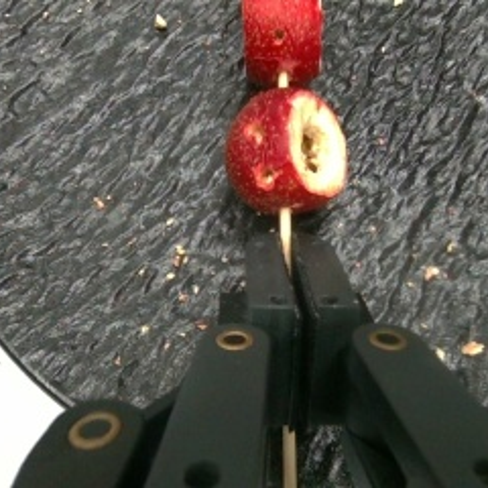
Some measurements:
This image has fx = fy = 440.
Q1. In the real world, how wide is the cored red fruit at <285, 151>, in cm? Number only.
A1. 2.5

